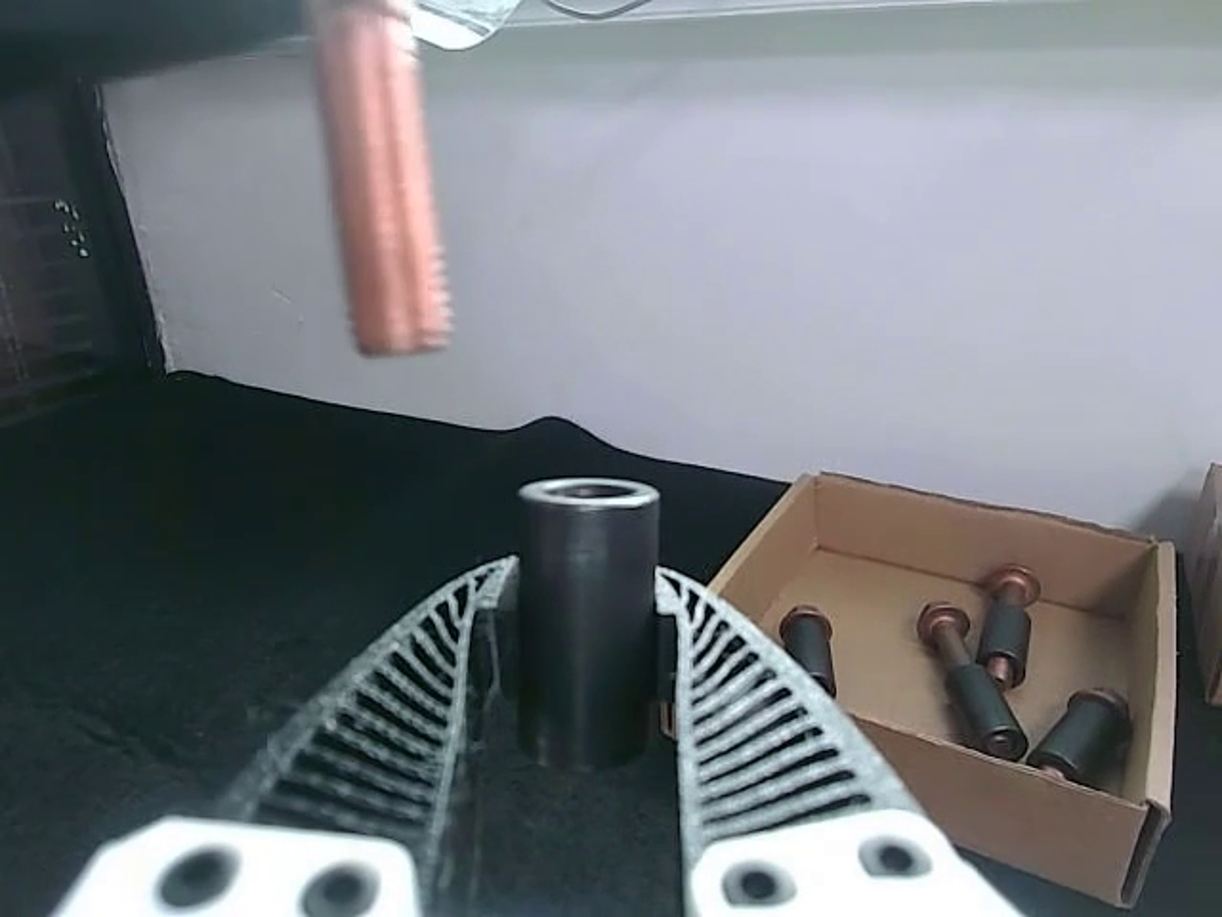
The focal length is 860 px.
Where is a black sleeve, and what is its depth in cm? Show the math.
Location: (589, 640)
Opposite edges: (518, 624), (673, 624)
Span in the image = 673 - 518 = 155 px
Real span ≈ 2.2 cm
Depth = focal length · real span / span in the image = 860 · 2.2 / 155 = 12.2 cm
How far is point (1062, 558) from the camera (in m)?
0.365
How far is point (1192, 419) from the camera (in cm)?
39.0
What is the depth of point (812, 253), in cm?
44.6
